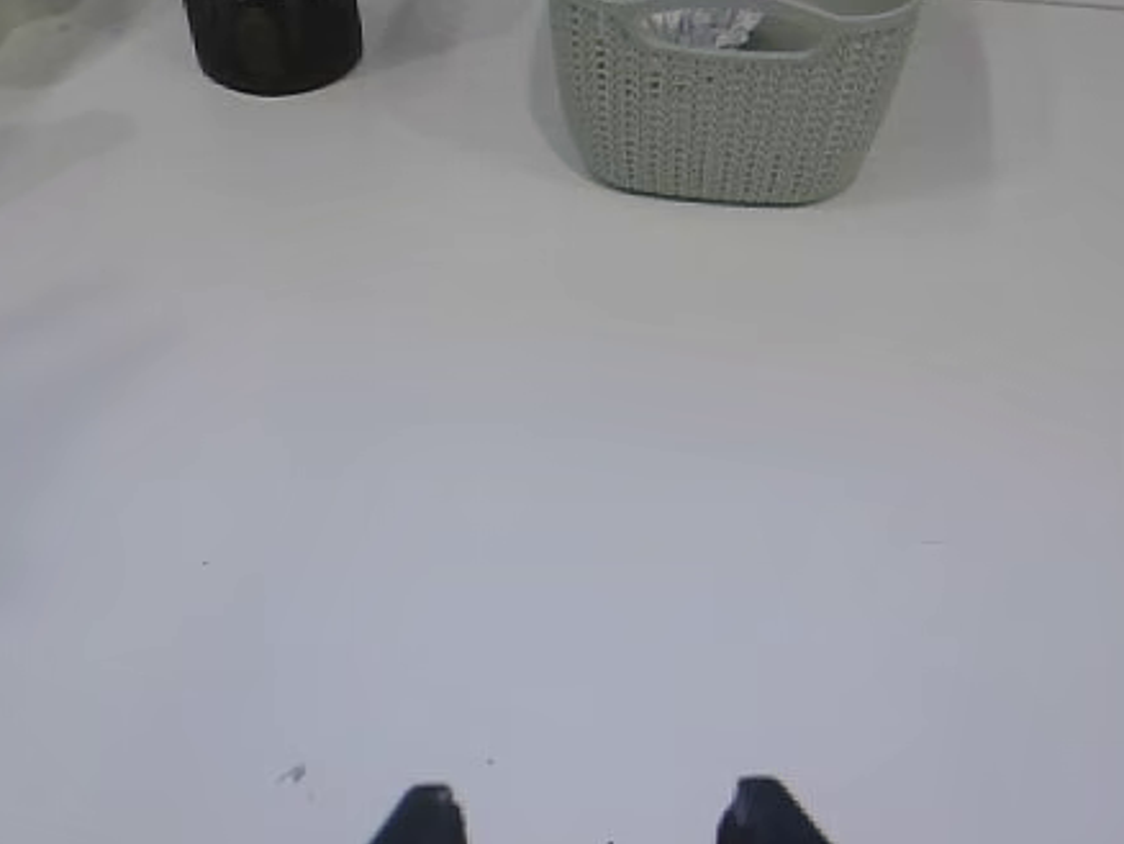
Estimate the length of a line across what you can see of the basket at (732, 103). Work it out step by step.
True size: about 13.4 cm
Edge pixels: (560, 97), (891, 97)
Size in the image = 891 - 560 = 331 px
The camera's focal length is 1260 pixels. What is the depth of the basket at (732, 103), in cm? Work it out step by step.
Distance from the camera = focal length * true size / size in the image = 1260 * 13.4 / 331 = 51.0 cm
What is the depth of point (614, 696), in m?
0.39
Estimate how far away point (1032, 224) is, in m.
0.54
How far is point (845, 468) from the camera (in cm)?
44.9
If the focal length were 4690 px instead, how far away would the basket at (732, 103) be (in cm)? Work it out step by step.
Distance from the camera = focal length * true size / size in the image = 4690 * 13.4 / 331 = 189.9 cm
